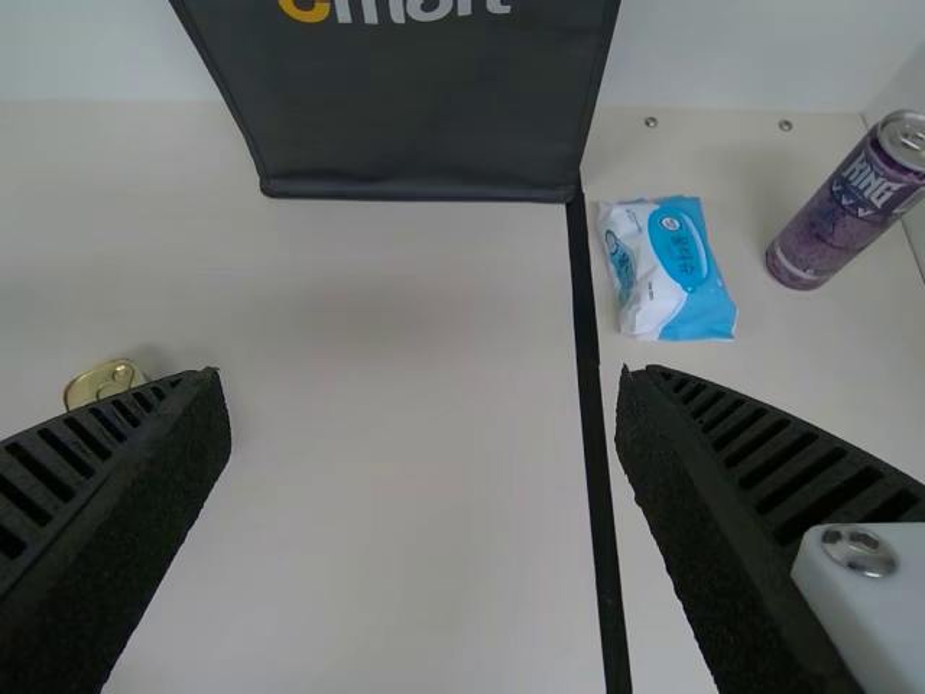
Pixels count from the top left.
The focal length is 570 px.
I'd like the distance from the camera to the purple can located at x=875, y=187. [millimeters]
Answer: 387
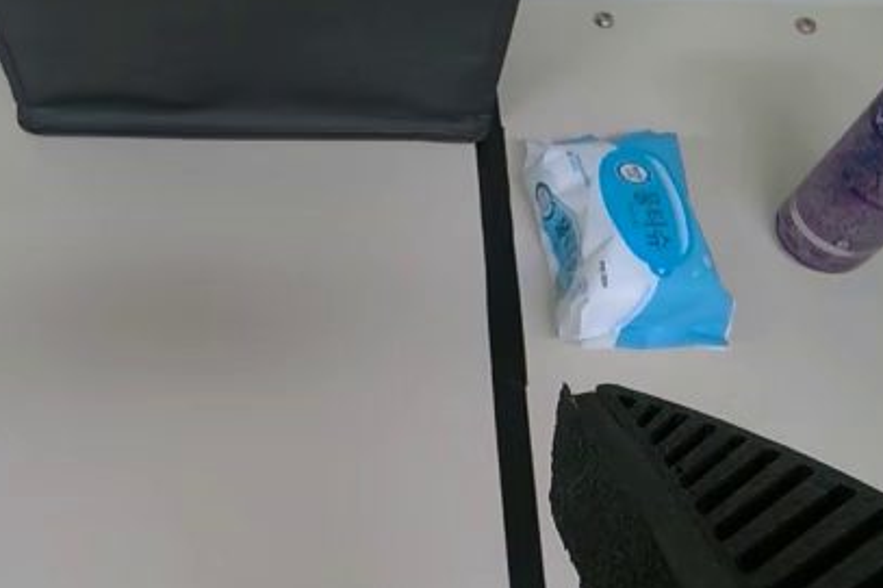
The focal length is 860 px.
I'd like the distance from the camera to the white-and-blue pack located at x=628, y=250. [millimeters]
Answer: 442
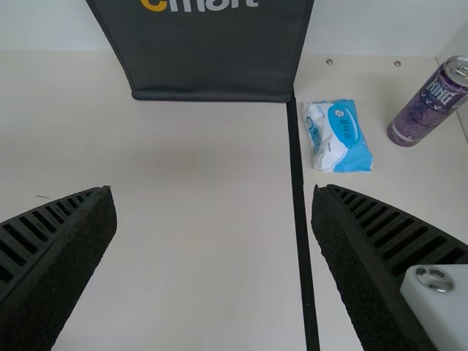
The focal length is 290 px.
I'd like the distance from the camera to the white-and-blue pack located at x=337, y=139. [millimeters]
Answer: 442
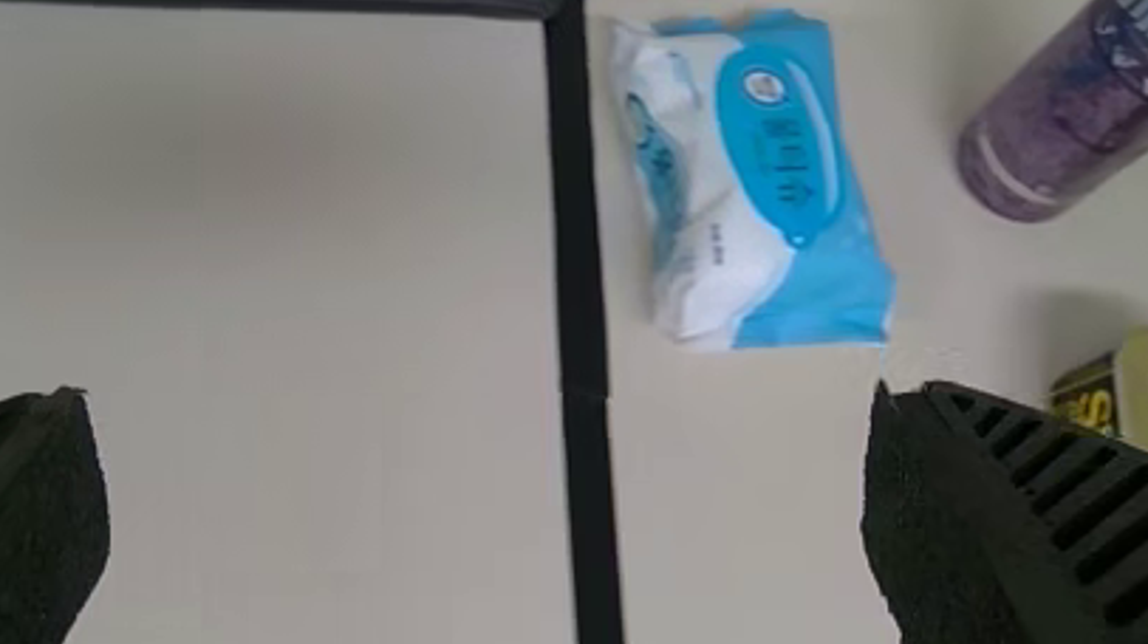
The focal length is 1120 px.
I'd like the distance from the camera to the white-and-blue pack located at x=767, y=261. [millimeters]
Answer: 395
